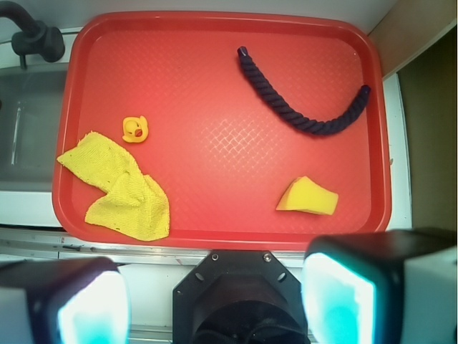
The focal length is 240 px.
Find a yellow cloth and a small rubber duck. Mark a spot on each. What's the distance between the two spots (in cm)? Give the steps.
Yellow cloth: pixel (122, 190), depth ≈ 26.2 cm
Small rubber duck: pixel (135, 129), depth ≈ 27.9 cm
Difference across the image ≈ 7.2 cm
Depth difference = 27.9 - 26.2 = 1.7 cm
Straight-line distance = sqrt(difference across the image^2 + depth difference^2) = sqrt(7.2^2 + 1.7^2) = 7.4 cm
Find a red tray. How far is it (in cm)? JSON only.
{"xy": [215, 240], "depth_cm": 27.3}
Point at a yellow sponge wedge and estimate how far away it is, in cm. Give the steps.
Position in the image: (308, 197)
Opposite edges: (285, 192), (337, 198)
Apparent span = sqrt((337 - 285)^2 + (198 - 192)^2) = 52 px
Actual span ≈ 5.9 cm
Distance = focal length * actual span / apparent span = 240 * 5.9 / 52 = 27.2 cm
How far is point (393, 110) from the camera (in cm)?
30.5
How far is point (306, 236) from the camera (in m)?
0.279
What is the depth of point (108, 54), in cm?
30.5
